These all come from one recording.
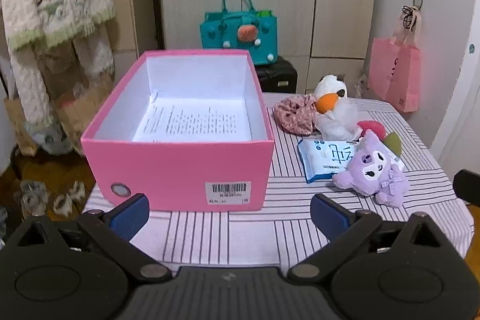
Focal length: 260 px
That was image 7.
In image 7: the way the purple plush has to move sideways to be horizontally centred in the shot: left.
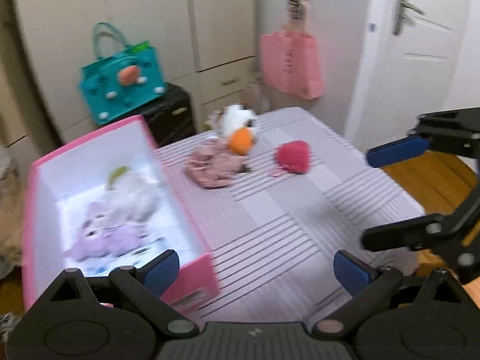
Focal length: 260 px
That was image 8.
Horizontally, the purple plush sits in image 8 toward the left.
